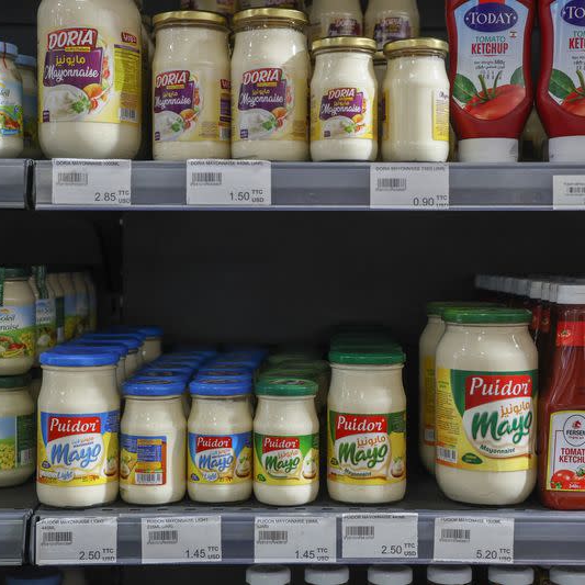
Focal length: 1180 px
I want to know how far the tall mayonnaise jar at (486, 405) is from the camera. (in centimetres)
about 102 centimetres
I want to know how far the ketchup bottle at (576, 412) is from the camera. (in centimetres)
about 103 centimetres
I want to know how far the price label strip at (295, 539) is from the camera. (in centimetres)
about 102 centimetres
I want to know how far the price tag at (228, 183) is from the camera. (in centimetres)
about 101 centimetres
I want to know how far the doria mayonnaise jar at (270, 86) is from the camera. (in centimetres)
about 104 centimetres
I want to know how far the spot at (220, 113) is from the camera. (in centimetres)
about 106 centimetres
